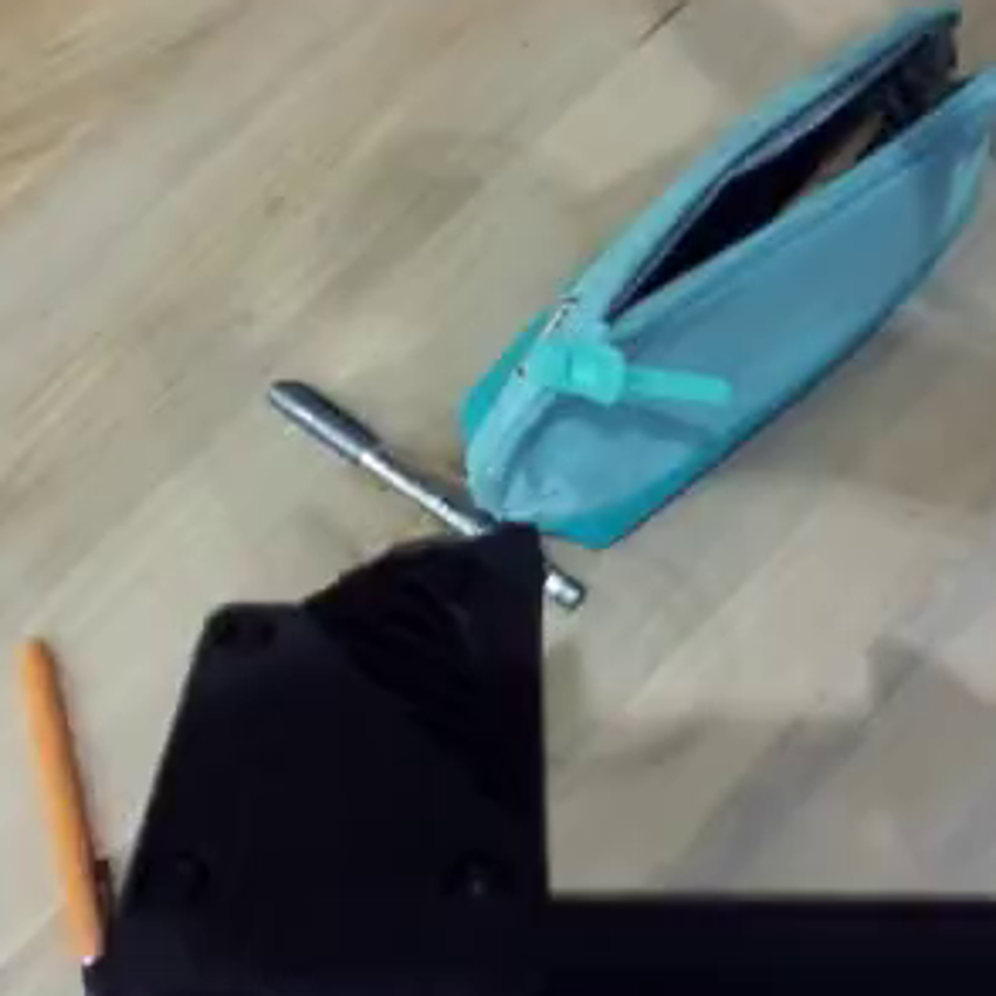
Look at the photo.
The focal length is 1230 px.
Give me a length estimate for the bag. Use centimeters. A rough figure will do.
That's around 22 cm.
